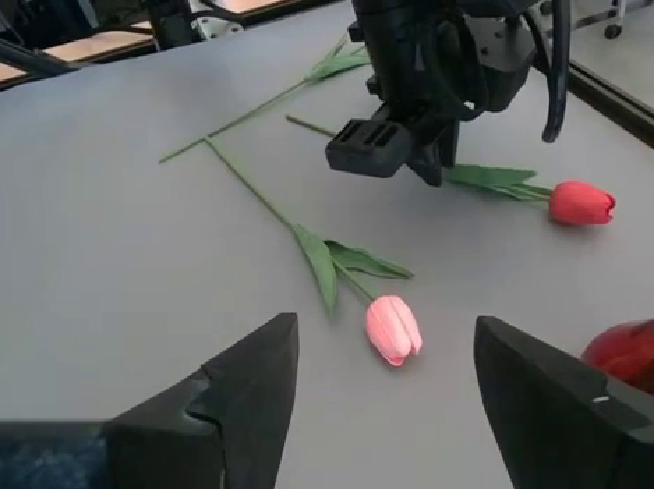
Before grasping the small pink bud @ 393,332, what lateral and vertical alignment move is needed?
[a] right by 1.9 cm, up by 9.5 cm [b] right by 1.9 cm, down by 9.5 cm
b
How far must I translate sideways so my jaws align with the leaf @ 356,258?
left by 0.5 cm
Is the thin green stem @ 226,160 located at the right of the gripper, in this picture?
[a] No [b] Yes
a
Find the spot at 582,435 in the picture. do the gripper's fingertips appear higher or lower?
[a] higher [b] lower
a
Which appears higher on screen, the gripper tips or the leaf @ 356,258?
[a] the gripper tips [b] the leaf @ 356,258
b
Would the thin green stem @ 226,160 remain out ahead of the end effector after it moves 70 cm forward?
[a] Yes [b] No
b
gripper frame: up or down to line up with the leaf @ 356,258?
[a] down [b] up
a
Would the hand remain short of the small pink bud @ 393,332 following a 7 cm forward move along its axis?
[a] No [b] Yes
b
